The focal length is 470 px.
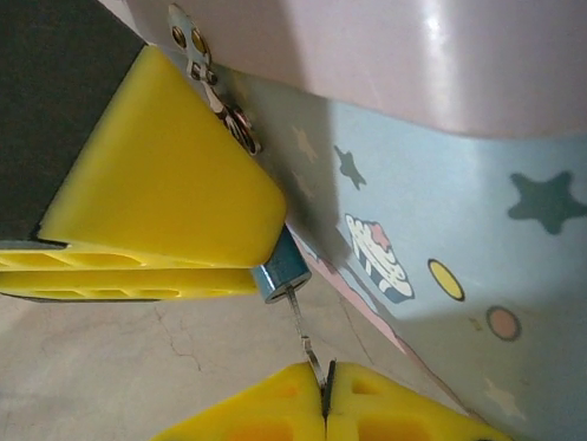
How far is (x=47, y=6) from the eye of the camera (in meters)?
0.076

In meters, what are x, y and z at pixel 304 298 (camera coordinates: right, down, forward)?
(0.005, 0.032, 0.194)

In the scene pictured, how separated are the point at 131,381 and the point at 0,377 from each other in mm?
157

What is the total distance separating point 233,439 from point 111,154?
0.047 meters

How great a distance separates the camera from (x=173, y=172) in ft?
0.251

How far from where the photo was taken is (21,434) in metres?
0.274

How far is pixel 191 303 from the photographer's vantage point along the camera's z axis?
0.240 meters

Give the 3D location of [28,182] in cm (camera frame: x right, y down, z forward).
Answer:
(-3.9, -0.6, 7.0)

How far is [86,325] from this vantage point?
29.5cm

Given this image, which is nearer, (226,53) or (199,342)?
(226,53)

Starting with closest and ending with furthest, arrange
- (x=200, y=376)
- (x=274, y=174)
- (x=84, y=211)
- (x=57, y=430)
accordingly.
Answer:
1. (x=84, y=211)
2. (x=274, y=174)
3. (x=200, y=376)
4. (x=57, y=430)

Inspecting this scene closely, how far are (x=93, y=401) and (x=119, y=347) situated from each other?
2.9cm

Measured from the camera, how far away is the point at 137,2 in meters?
0.124

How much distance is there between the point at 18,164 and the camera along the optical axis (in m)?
0.070

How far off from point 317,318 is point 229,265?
0.106 m

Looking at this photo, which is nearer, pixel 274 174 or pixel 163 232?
pixel 163 232

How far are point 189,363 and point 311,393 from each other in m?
0.152

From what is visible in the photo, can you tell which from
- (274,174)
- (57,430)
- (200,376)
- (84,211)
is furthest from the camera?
(57,430)

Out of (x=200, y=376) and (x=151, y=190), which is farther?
(x=200, y=376)

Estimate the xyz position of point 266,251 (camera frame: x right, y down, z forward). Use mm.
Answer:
(-5, 6, 89)

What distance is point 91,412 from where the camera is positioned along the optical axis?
244 mm

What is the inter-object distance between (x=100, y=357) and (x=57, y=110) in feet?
0.744

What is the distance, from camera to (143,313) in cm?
26.2
